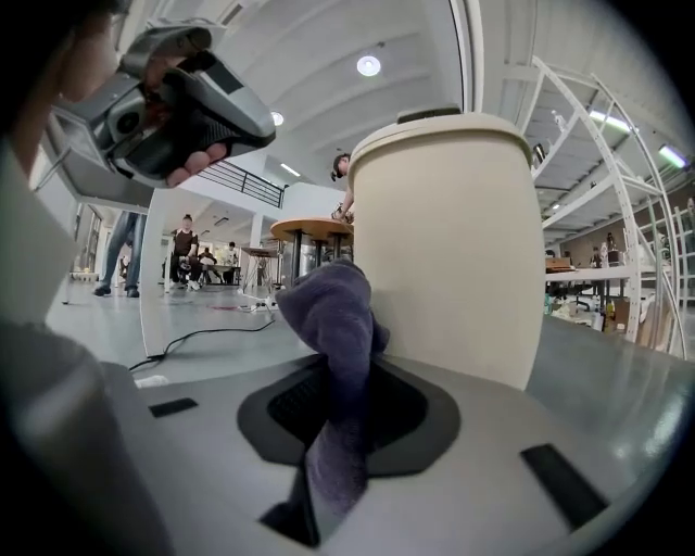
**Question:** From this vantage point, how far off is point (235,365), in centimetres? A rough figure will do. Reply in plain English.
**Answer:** The camera is separated from point (235,365) by 36cm.

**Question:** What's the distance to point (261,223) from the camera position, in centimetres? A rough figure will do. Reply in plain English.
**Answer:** The camera sees point (261,223) at a depth of 495cm.

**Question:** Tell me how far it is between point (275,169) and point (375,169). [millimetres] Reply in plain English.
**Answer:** The real-world distance between point (275,169) and point (375,169) is approximately 7575mm.

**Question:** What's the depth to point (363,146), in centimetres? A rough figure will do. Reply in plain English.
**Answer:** Point (363,146) has a depth from the camera of 14cm.

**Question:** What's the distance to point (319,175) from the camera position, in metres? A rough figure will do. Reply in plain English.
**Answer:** Point (319,175) is at a depth of 6.94m.

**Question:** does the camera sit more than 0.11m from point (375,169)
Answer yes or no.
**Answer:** yes

